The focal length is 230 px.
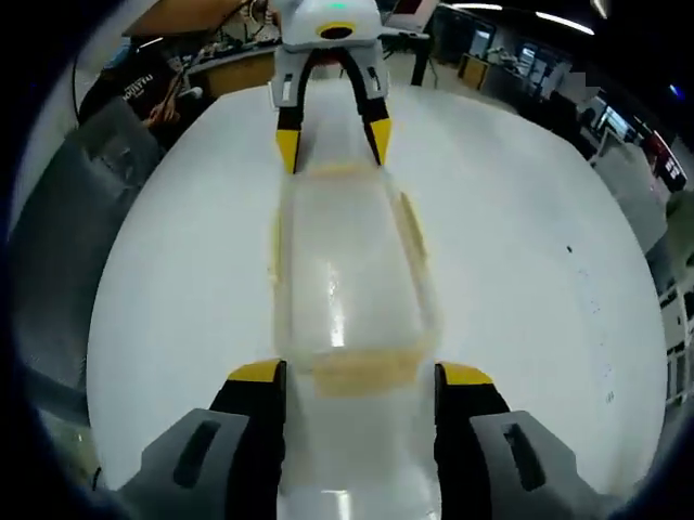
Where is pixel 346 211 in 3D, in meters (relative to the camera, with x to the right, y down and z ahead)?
(-0.009, -0.045, 0.194)

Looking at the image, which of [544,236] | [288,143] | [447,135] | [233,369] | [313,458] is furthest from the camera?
[447,135]

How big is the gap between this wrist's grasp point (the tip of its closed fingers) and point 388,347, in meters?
0.016

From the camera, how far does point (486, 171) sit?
253 millimetres

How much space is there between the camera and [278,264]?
0.540 feet

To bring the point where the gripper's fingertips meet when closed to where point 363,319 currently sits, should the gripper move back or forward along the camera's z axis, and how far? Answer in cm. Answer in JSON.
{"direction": "forward", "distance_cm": 2.2}

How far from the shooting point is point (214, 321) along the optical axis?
0.459ft

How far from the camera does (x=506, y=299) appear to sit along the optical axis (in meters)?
0.163

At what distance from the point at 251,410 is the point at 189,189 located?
10.01 inches

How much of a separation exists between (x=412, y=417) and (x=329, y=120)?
356mm

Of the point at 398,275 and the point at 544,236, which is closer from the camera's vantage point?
the point at 398,275

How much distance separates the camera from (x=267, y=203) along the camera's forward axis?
19.6 cm

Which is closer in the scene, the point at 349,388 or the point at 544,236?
the point at 349,388

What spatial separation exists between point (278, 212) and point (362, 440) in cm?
18.7

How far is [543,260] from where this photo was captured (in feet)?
0.615

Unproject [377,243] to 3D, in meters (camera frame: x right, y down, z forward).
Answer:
(0.017, -0.016, 0.180)

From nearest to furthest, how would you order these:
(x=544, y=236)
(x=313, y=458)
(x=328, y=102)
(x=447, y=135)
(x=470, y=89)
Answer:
1. (x=313, y=458)
2. (x=544, y=236)
3. (x=447, y=135)
4. (x=328, y=102)
5. (x=470, y=89)

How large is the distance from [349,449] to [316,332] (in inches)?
3.19

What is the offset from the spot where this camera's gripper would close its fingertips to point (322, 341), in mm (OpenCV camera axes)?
(-33, -6, 12)

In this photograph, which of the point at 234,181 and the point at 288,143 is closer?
the point at 288,143

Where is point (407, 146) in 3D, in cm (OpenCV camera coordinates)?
(6.4, -14.9, 25.9)

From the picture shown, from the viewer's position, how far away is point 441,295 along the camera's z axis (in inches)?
6.37

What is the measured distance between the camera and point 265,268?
164 millimetres

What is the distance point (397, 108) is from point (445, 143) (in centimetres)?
12.5

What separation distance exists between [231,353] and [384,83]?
25.1 cm

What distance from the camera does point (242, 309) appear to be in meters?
0.146

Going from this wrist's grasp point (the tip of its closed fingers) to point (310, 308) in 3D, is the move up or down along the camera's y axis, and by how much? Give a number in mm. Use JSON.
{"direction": "up", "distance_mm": 26}
